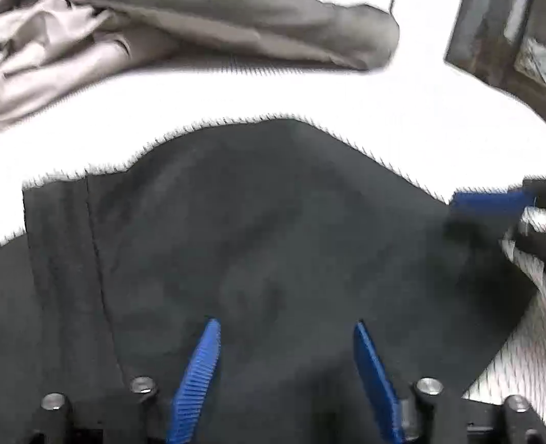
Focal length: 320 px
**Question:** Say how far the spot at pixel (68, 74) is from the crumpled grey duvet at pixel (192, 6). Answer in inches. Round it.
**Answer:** Estimated: 10 inches.

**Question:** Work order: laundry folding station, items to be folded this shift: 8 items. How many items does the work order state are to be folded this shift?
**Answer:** The work order states that 8 items are to be folded.

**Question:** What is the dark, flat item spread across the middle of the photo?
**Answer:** A piece of fabric

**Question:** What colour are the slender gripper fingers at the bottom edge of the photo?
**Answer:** The gripper fingers are blue.

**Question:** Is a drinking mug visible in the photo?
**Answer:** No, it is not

